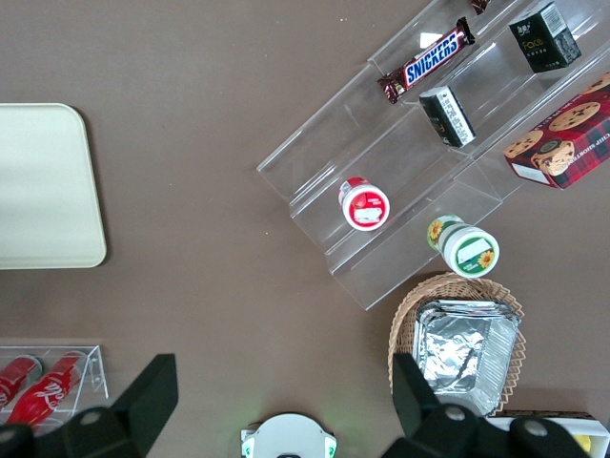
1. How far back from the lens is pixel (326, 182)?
59.0 cm.
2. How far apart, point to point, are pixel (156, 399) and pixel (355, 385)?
65.7 cm.
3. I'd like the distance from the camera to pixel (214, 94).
55.7 cm.
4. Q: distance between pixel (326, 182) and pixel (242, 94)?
18.0 cm.
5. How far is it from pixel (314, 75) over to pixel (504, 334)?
51.5 cm.
